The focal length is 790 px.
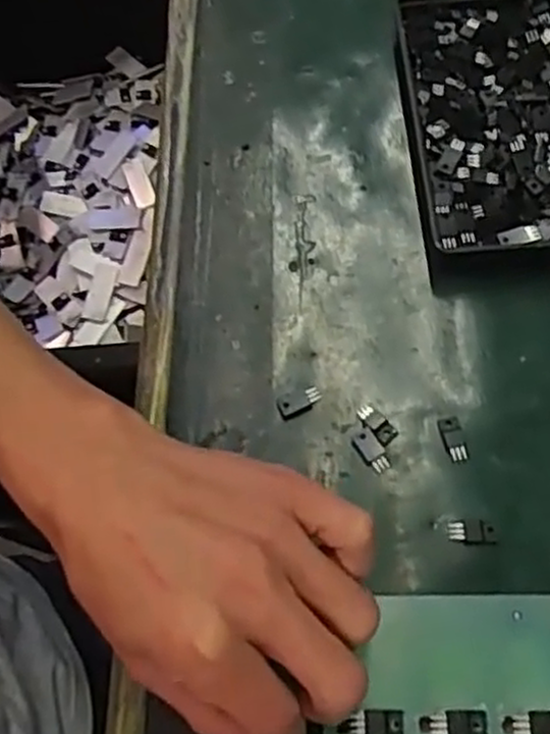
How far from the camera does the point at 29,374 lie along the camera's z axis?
1.160ft

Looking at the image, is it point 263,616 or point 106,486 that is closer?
point 263,616

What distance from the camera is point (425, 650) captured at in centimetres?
34.4

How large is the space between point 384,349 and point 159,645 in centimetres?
20.6

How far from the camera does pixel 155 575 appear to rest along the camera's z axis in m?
0.28

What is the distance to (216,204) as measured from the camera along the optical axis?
46.7cm

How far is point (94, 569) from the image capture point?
0.30 metres

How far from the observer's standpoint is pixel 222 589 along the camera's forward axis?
272mm

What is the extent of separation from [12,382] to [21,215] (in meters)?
0.45

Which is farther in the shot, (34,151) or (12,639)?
(34,151)

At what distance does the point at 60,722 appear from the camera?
20.31 inches

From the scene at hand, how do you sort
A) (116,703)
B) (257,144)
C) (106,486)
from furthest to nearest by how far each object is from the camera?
(257,144) → (116,703) → (106,486)

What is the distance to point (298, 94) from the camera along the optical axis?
499 mm

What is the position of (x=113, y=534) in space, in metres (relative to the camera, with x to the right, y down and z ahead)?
(-0.058, 0.059, 0.294)

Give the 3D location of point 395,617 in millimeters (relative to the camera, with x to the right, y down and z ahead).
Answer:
(51, 104, 349)

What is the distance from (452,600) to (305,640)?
0.318 feet

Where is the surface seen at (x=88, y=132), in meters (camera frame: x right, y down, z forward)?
(-0.191, -0.239, 0.778)

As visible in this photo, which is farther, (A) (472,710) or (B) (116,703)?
(B) (116,703)

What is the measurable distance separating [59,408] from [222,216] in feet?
0.57

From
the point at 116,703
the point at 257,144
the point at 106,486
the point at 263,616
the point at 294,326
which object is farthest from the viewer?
the point at 257,144

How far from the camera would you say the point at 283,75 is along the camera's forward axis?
50.4 centimetres

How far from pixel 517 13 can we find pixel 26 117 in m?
0.55

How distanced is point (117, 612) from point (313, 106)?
0.33 meters
